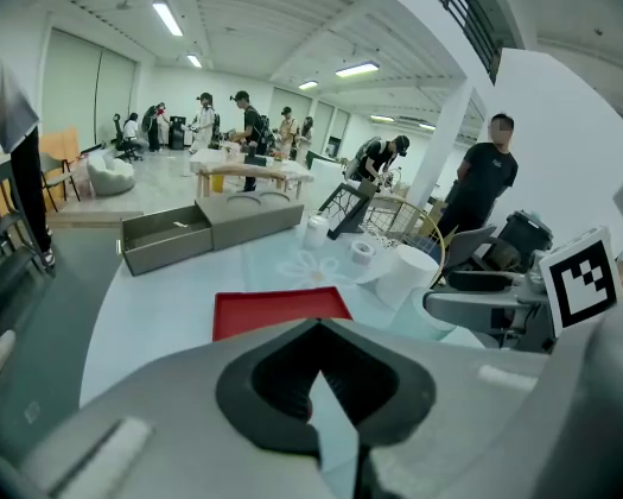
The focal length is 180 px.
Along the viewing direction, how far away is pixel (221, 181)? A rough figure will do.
About 2.5 m.

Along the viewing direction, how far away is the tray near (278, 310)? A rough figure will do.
About 0.3 m.

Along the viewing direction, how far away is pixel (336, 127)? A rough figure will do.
About 4.7 m.

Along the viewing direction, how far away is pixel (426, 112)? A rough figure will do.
About 3.0 m.

